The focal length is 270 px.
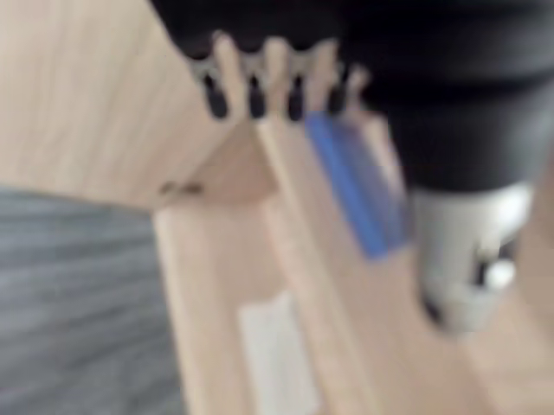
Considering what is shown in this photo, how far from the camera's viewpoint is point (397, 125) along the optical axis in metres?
0.07

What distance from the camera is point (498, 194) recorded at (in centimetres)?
9.0

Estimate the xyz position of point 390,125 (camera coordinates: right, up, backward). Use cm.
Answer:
(3.0, 2.7, -7.6)

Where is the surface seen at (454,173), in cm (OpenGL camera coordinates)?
(5.6, 1.6, -8.9)

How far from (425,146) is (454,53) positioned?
0.112ft

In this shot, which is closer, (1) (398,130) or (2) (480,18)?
(2) (480,18)

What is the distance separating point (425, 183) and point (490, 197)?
20 mm

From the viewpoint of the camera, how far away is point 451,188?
94 millimetres

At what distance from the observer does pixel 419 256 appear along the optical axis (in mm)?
129

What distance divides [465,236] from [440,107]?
6.1 centimetres

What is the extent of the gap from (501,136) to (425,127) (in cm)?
2.1

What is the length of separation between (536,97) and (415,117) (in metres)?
0.03

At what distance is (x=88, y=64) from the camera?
0.34 metres

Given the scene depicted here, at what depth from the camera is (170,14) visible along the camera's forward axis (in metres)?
0.07

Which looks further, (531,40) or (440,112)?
(440,112)

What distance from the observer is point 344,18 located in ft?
0.20

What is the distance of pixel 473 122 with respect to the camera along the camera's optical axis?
0.07 meters

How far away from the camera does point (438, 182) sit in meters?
0.10

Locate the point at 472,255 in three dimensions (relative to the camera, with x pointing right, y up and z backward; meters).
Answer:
(0.077, -0.013, -0.110)

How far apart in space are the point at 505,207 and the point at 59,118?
515 mm
